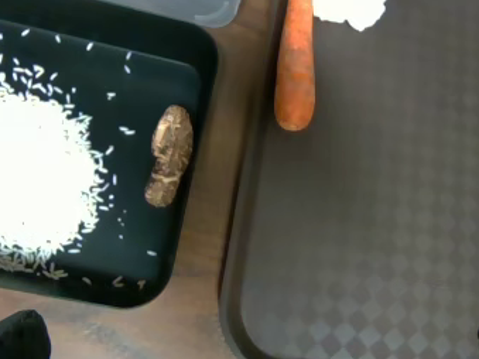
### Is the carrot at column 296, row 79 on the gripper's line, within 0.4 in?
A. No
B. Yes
A.

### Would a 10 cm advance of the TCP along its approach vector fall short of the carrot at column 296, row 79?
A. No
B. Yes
B.

